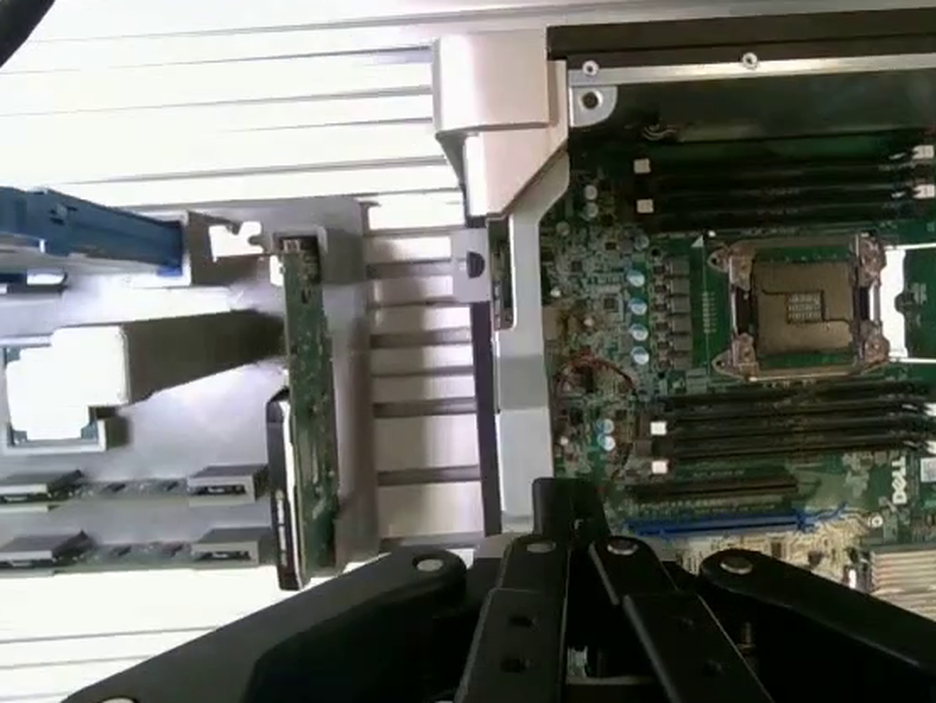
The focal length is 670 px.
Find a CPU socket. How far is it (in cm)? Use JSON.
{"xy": [801, 291], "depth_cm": 36.1}
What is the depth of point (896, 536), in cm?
37.0
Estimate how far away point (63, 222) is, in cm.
24.8
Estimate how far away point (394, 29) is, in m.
0.372
